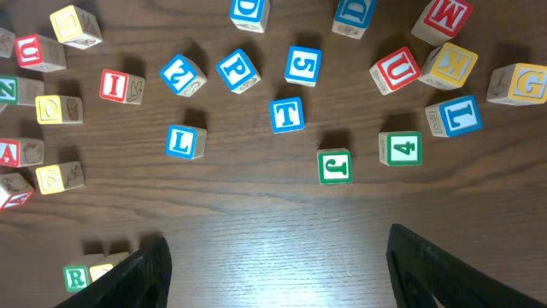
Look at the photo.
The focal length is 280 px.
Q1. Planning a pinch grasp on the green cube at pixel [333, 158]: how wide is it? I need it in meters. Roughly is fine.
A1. About 0.03 meters.

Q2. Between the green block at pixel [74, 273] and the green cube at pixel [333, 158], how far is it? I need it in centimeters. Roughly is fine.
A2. About 31 centimeters.

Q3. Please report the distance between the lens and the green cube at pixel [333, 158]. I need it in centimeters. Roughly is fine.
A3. About 26 centimeters.

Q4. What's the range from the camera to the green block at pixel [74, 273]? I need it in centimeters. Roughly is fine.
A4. About 31 centimeters.

